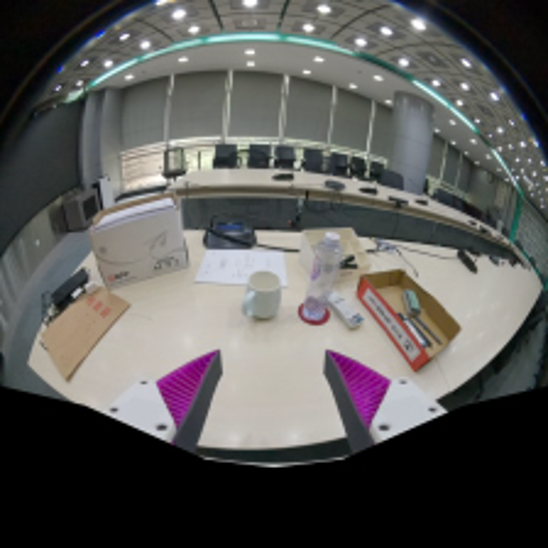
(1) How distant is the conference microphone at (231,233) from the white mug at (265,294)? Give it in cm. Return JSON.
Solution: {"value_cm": 44.0}
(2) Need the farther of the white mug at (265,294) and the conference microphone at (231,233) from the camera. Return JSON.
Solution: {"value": "conference microphone"}
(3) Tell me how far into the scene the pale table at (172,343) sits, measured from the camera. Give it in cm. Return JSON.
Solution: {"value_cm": 45.2}
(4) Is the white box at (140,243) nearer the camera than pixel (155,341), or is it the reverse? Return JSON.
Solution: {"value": "pixel (155,341)"}
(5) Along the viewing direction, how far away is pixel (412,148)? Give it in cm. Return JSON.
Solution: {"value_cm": 317.5}
